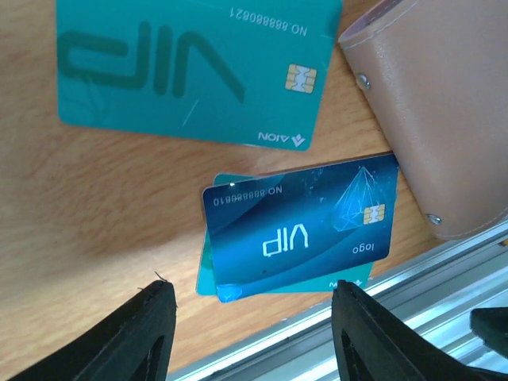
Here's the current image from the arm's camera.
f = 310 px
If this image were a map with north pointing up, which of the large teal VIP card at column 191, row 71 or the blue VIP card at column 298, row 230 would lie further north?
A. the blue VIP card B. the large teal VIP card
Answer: B.
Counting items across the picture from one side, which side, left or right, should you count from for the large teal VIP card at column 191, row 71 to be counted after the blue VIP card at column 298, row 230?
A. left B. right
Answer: B.
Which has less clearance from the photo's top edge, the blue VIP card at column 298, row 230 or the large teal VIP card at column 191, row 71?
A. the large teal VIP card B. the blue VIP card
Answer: A.
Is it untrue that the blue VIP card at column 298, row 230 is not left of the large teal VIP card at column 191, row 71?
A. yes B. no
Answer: B.
